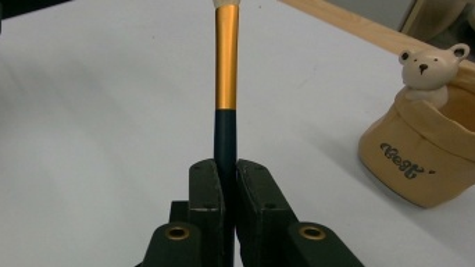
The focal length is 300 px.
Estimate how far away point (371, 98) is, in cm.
31.2
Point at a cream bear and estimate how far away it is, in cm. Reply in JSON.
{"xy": [429, 66], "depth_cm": 18.0}
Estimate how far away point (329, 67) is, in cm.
34.8
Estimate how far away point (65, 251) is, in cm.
21.4
